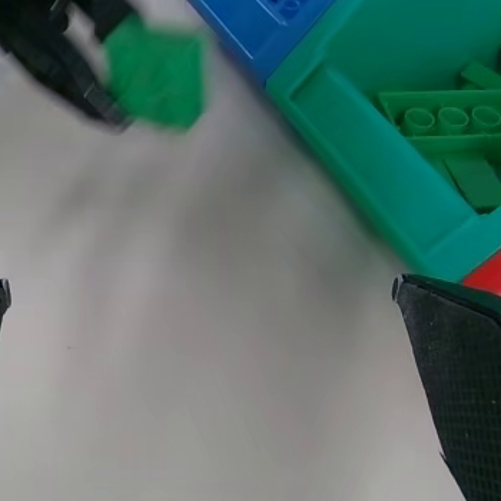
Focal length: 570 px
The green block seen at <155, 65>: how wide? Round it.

3 centimetres

